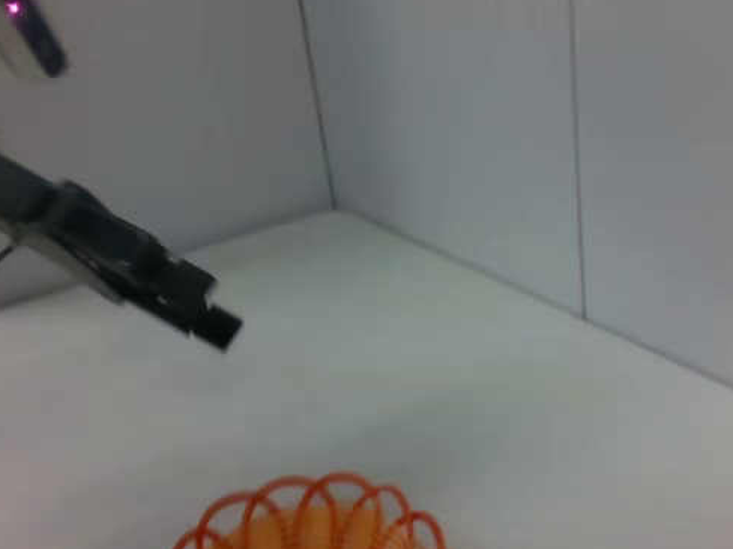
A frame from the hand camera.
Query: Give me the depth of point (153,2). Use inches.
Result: 35.6
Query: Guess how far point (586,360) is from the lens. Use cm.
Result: 62.5
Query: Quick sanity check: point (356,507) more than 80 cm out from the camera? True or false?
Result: false
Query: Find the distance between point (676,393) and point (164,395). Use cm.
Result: 36.1
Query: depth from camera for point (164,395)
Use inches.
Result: 26.7
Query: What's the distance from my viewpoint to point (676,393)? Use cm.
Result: 56.9
